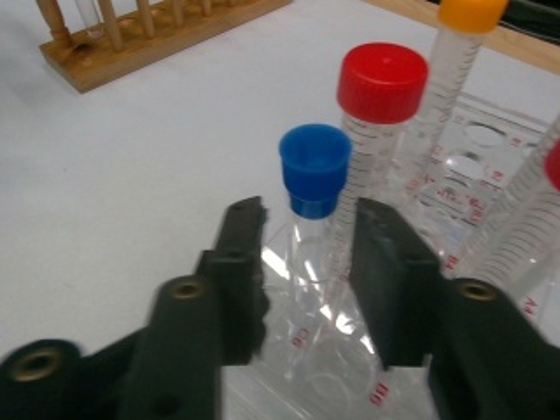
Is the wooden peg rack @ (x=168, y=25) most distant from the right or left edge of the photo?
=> right
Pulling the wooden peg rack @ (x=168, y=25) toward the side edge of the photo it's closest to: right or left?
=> left
